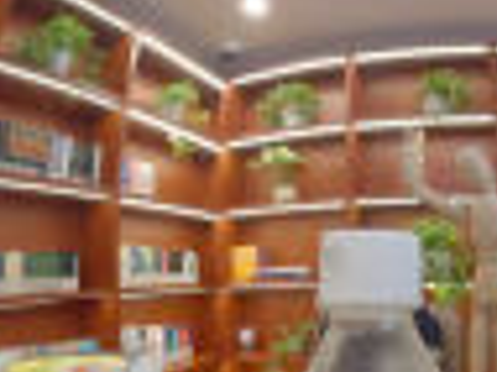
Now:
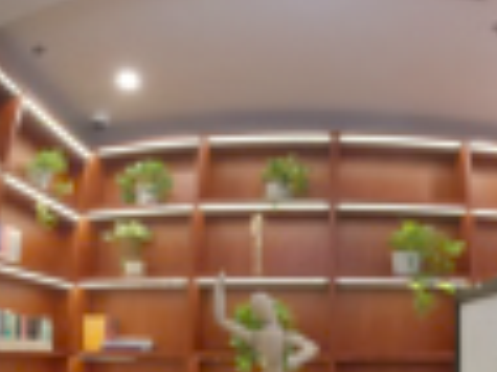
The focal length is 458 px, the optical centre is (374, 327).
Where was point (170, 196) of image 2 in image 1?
[319, 118]
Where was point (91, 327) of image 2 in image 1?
[241, 257]
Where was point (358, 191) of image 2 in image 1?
out of view
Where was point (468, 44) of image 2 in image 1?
out of view
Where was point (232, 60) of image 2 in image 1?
out of view
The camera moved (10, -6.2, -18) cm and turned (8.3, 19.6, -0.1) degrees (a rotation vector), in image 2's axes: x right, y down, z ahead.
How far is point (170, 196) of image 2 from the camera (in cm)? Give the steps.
Match in image 1: (319, 118)
Lens distortion: too large to triangulate
Depth by eye ≈ 254.8 cm
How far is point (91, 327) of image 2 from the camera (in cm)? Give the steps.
Match in image 1: (241, 257)
Lens distortion: too large to triangulate
Depth by eye ≈ 244.8 cm
